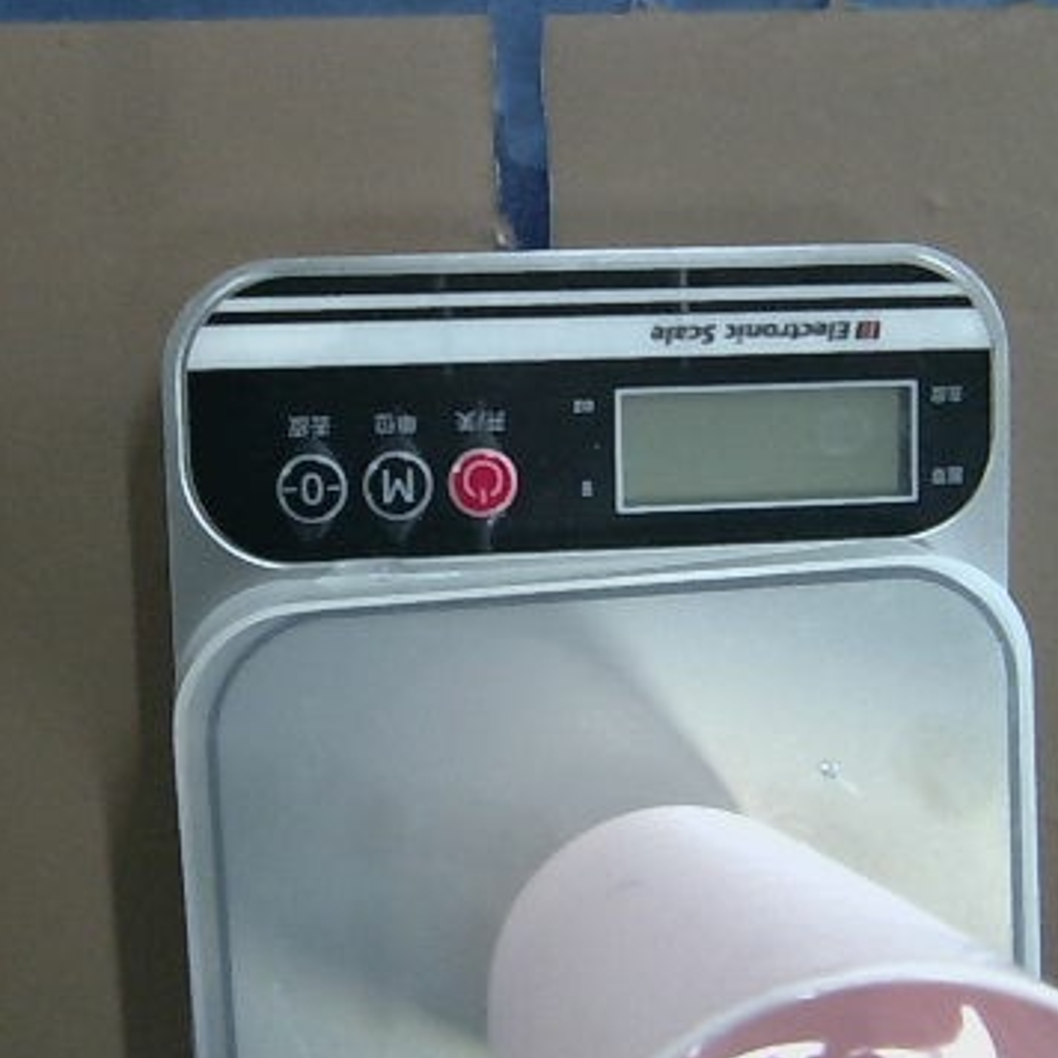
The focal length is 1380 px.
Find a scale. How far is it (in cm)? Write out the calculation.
Location: (557, 542)
Edges: (176, 740), (1028, 711)
Size in the image = sqrt((1028 - 176)^2 + (740 - 711)^2) = 852 px
Real size ≈ 14.3 cm
Depth = focal length * real size / size in the image = 1380 * 14.3 / 852 = 23.2 cm
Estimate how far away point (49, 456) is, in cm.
24.8
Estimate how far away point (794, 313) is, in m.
0.241
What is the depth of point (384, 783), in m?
0.224
